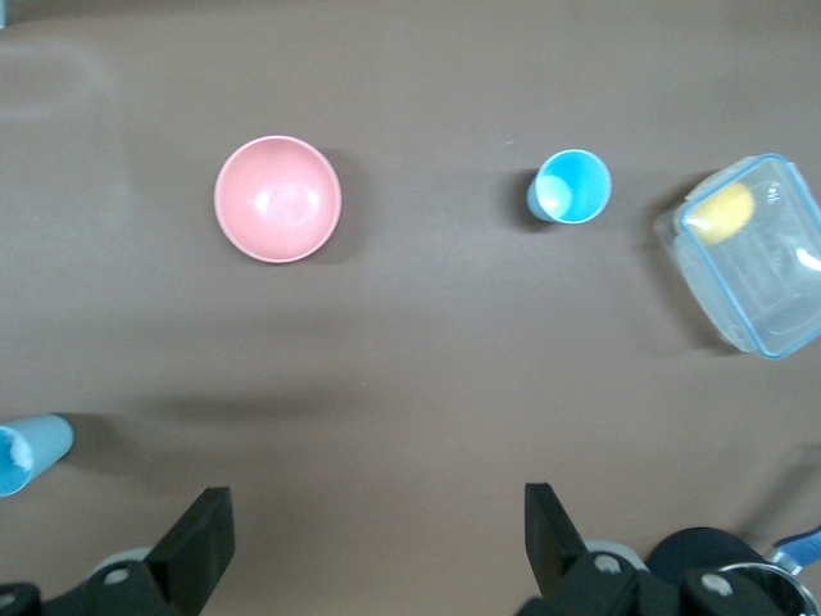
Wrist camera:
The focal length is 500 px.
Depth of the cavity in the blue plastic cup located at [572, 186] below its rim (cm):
7.9
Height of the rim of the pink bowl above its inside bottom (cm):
4.0
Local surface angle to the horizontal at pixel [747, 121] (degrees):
0
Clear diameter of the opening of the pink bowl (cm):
12.6
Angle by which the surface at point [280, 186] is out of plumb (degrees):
76
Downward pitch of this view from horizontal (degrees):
86
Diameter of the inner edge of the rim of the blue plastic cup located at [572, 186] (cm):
6.9
